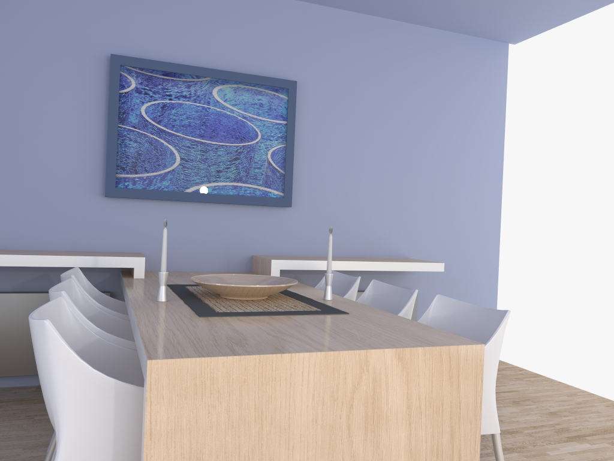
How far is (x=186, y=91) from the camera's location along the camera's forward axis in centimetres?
353

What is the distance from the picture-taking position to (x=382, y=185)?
13.6ft

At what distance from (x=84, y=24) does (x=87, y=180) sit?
988 mm

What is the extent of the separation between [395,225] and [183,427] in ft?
10.1

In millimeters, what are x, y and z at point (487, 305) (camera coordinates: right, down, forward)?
(1535, 636, 4529)

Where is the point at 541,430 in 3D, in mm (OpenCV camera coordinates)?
(1279, 1093, 2905)

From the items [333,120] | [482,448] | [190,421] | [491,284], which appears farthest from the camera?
[491,284]

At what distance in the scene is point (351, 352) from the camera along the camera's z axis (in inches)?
58.3

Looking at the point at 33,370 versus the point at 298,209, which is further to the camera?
the point at 298,209

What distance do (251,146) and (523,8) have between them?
2.20 m

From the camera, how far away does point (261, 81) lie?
12.2ft

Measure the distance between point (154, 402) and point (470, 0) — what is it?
3527 millimetres

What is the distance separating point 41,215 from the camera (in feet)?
10.8

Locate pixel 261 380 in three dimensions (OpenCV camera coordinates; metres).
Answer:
(-0.12, 0.39, 1.39)

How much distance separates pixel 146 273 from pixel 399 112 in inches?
89.4

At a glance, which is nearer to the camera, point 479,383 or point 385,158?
point 479,383

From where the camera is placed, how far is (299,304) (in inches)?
91.2

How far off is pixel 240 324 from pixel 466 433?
2.60ft

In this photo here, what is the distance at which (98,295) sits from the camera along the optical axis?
9.43 feet

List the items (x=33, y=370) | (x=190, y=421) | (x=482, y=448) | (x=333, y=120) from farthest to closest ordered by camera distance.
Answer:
(x=333, y=120)
(x=33, y=370)
(x=482, y=448)
(x=190, y=421)

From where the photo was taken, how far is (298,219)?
3.90 metres

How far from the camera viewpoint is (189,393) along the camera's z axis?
1.32 meters

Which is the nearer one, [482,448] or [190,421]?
[190,421]
